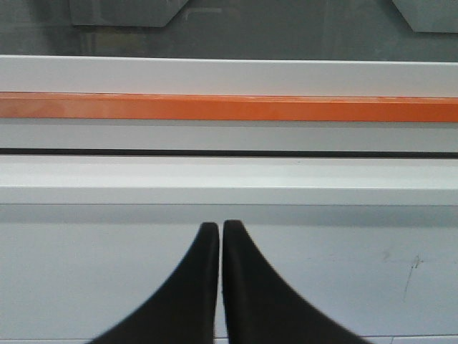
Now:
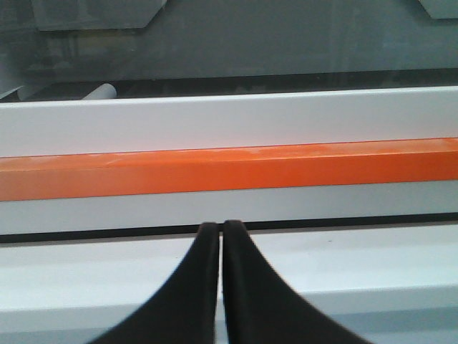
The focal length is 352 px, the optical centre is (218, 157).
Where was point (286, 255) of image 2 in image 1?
[267, 168]
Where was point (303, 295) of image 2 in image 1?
[275, 186]
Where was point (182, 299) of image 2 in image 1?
on the gripper
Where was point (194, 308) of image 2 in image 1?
on the gripper
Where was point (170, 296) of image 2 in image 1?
on the gripper
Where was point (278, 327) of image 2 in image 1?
on the gripper
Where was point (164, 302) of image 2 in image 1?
on the gripper
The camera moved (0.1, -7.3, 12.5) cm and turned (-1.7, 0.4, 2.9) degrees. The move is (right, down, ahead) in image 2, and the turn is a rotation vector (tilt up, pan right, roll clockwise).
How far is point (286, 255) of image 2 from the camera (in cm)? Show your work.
In image 1: (267, 168)
Lens distortion: small
With the camera's turn undone = (267, 168) rotated by (1.7, -0.4, -2.9) degrees = (265, 155)
Shift in y = 155 − 255 = -100 px
Pixels from centre = 155 − 157 = -2 px
Depth = (focal length × move down − pixels from centre × move ahead) ÷ shift = (352 × (-7.3) − (-2) × 12.5) ÷ (-100) = (-2569.6 − (-25)) ÷ (-100) = -2544.6 ÷ (-100) = 25.4 cm
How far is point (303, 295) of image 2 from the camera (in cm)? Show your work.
In image 1: (275, 186)
Lens distortion: small
With the camera's turn undone = (275, 186) rotated by (1.7, -0.4, -2.9) degrees = (274, 173)
Shift in y = 173 − 295 = -122 px
Pixels from centre = 173 − 157 = 16 px
Depth = (focal length × move down − pixels from centre × move ahead) ÷ shift = (352 × (-7.3) − 16 × 12.5) ÷ (-122) = (-2569.6 − 200) ÷ (-122) = -2769.6 ÷ (-122) = 22.7 cm
